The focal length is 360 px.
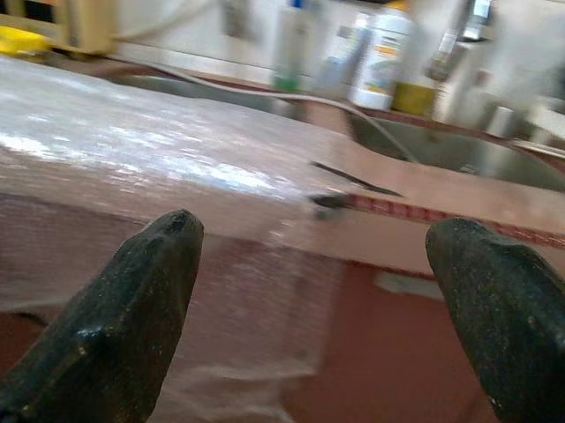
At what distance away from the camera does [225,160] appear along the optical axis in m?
0.357

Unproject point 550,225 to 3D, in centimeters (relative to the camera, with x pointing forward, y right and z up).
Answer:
(39.9, 30.1, -2.1)

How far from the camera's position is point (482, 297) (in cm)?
7.5

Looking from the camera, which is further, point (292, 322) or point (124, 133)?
point (292, 322)

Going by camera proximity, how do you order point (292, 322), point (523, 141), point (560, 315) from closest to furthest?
point (560, 315) → point (292, 322) → point (523, 141)

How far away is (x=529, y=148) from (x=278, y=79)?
54.7 cm

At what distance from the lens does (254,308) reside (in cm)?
42.4

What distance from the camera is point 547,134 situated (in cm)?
72.0

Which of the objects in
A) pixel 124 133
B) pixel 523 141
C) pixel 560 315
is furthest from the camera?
pixel 523 141

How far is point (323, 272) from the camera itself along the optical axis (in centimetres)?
39.2

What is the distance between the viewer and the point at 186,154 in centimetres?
35.6

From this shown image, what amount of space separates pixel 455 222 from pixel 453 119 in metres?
0.806

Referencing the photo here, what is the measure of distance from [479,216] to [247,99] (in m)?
0.552

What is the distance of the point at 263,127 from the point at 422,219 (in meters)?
0.217

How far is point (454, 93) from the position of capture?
30.32 inches

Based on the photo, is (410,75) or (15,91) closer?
(15,91)

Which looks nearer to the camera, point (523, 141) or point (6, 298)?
point (6, 298)

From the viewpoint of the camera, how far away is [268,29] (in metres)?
0.802

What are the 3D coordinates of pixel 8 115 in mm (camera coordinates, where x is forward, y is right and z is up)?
(362, -281, 93)

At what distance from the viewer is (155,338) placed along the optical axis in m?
0.068

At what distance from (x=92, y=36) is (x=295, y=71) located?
0.422 meters

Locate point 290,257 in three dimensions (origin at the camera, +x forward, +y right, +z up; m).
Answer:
(0.375, 0.008, -0.054)

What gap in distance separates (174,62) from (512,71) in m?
0.771
